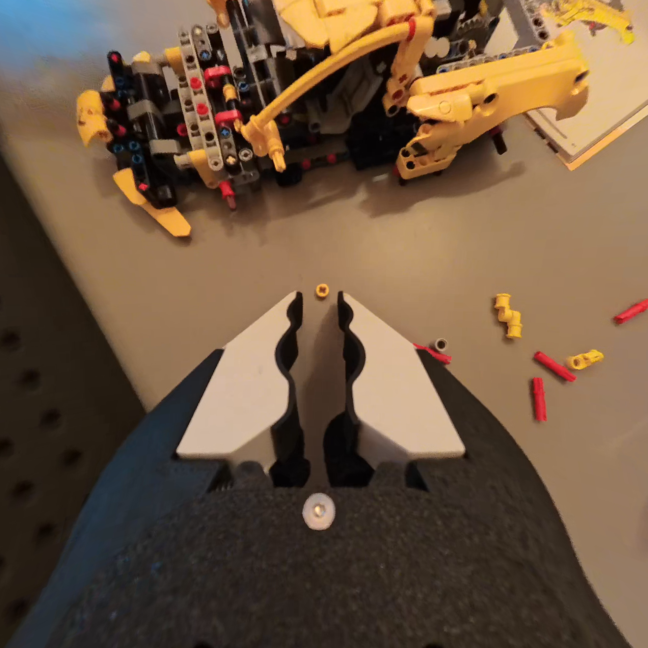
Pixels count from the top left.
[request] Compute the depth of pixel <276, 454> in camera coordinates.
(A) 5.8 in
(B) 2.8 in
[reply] (B) 2.8 in
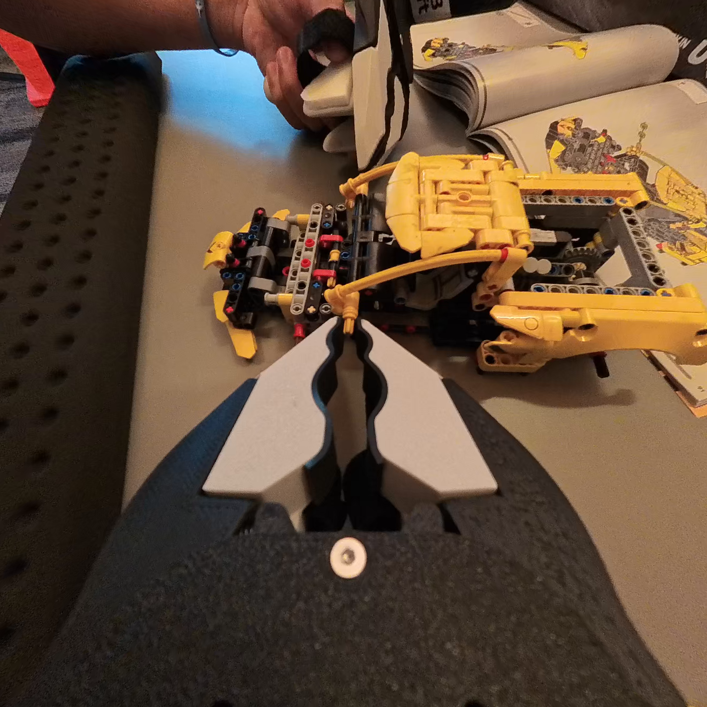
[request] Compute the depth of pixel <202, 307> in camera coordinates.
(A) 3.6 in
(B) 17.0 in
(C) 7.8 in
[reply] (C) 7.8 in
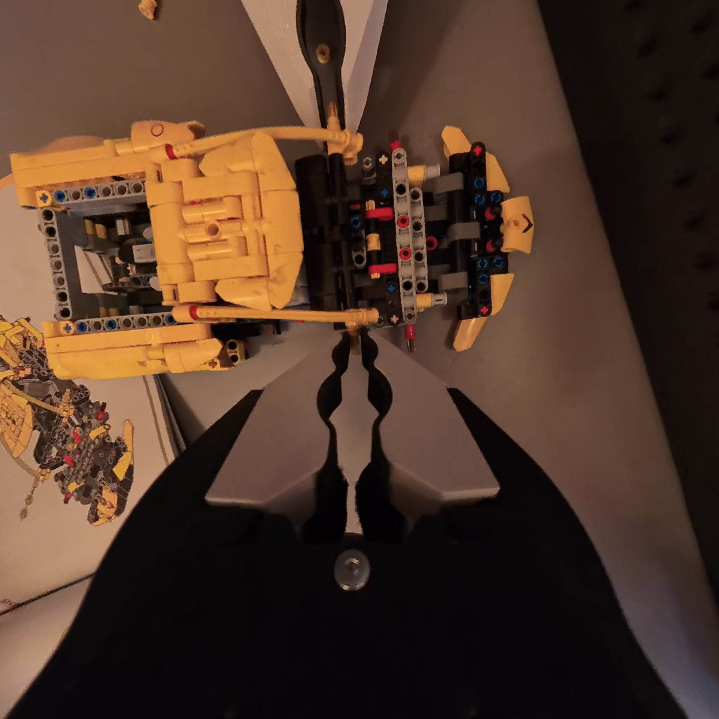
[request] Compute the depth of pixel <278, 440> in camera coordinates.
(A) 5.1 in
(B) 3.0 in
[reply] (B) 3.0 in
